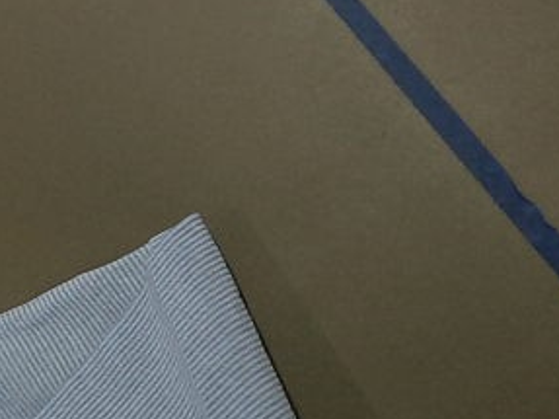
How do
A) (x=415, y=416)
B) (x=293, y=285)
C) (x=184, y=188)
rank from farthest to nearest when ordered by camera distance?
(x=184, y=188) → (x=293, y=285) → (x=415, y=416)

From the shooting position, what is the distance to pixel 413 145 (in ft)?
1.172

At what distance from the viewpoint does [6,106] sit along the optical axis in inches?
16.54

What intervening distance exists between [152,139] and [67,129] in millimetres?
44

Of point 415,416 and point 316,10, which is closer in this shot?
point 415,416

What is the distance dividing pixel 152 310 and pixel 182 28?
127 mm

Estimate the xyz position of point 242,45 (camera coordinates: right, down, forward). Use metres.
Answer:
(-0.016, -0.069, 0.392)

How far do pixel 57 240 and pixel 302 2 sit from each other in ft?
0.480

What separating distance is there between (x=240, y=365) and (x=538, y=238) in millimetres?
118

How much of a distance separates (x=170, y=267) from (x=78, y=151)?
81 mm

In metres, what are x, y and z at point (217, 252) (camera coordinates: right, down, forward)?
(-0.025, 0.017, 0.356)

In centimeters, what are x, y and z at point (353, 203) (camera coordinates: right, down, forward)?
(2.9, -0.2, 35.8)

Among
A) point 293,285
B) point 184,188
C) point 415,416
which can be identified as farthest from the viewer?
point 184,188

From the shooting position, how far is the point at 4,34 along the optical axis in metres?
0.432

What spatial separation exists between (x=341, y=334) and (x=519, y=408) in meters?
0.069

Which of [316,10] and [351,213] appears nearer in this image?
[351,213]

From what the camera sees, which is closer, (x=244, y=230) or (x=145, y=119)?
(x=244, y=230)

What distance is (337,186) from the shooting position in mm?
362

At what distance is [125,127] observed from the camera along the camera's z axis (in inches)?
15.67

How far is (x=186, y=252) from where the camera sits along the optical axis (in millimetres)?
357

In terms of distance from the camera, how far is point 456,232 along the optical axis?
1.124 ft

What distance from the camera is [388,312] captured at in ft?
1.119

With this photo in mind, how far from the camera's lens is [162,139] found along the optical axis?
0.391 meters
